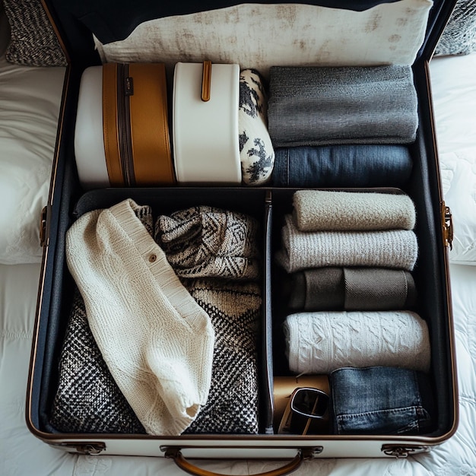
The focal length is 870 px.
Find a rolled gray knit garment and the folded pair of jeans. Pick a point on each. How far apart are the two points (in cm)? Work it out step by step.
Rolled gray knit garment: at (342, 106), depth ≈ 131.3 cm
Folded pair of jeans: at (343, 166), depth ≈ 132.1 cm
Gap in the image plane ≈ 9.0 cm
Depth gap = 132.1 - 131.3 = 0.8 cm
Distance = √(gap in the image plane² + depth gap²) = √(9.0² + 0.8²) = 9.0 cm
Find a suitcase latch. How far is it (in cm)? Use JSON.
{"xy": [84, 447], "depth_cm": 124.0}
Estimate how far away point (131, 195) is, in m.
1.34
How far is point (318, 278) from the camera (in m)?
1.27
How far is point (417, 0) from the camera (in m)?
1.25
